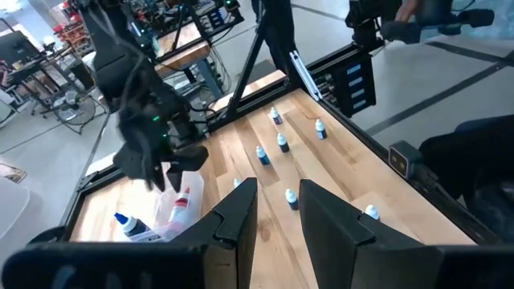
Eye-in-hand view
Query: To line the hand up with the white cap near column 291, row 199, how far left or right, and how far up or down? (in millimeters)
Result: right 47 mm, then down 189 mm
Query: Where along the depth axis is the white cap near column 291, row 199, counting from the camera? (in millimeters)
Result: about 462 mm
